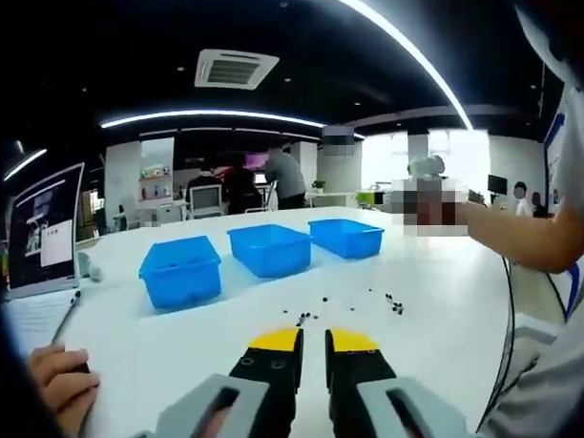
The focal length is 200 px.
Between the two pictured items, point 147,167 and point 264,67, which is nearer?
point 264,67

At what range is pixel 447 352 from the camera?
116 mm

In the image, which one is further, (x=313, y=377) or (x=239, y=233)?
(x=239, y=233)

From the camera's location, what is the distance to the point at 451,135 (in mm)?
3165

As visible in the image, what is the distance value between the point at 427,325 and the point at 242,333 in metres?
0.20

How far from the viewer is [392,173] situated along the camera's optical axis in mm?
4289

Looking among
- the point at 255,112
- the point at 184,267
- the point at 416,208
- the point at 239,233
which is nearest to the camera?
the point at 184,267

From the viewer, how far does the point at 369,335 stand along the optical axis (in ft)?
0.55

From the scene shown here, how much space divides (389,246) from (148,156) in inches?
167.77

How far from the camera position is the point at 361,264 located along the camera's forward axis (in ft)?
1.19

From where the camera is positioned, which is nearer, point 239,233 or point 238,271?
point 238,271

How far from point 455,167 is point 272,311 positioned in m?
4.84

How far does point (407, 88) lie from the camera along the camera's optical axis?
234.4 centimetres

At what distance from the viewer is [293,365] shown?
0.07 meters

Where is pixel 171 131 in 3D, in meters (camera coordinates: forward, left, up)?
(3.887, 2.931, 2.172)

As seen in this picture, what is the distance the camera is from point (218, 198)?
8.521ft

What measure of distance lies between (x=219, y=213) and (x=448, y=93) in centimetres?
384.3

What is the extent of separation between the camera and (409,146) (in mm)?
4124

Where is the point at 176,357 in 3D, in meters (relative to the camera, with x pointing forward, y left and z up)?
(0.134, 0.115, -0.126)

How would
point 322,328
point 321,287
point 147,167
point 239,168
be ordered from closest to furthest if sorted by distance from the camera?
point 322,328 → point 321,287 → point 239,168 → point 147,167

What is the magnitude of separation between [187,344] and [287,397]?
0.16m

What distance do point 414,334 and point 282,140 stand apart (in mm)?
5691

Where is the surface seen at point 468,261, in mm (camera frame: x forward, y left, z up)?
(322, -403, -88)
